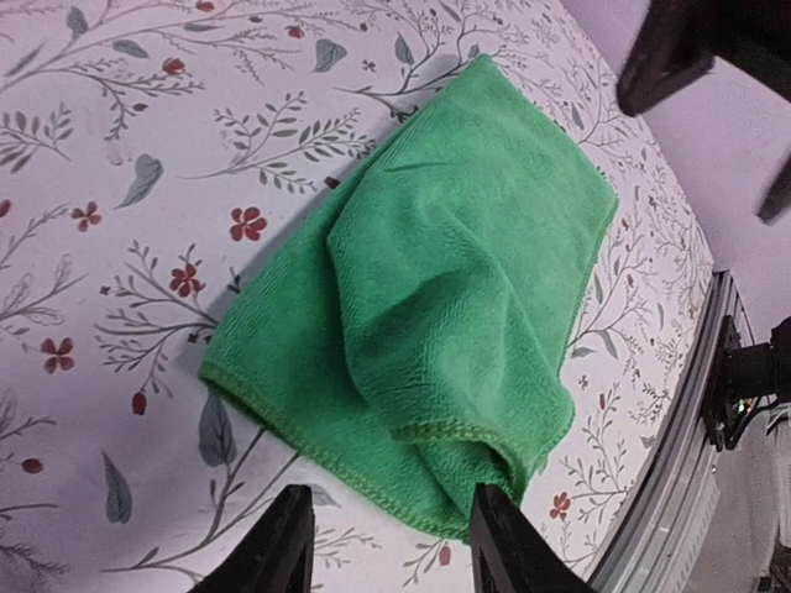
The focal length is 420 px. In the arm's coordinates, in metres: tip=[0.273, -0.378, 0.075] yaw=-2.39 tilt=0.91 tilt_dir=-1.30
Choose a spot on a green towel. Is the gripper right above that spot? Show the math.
Green towel: pixel (397, 340)
Where the gripper would land: (301, 474)
Error right in the picture ≈ 0.021 m
Error up in the picture ≈ 0.050 m
Picture right, in the arm's axes = (cos(yaw), sin(yaw)) = (cos(-2.39), sin(-2.39)) = (-0.731, -0.683)
Picture up, in the arm's axes = (-sin(yaw), cos(yaw)) = (0.683, -0.731)
Move = error right × picture right + error up × picture up = 0.021 × (-0.731, -0.683) + 0.050 × (0.683, -0.731) = (0.019, -0.051) m
Goal = tip + move = (0.273, -0.378) + (0.019, -0.051) = (0.292, -0.429) m
Length of the move = √(0.019² + (-0.051)²) = 0.054 m
Lined up (within 0.02 m)? 0.054 ≥ 0.02, so no
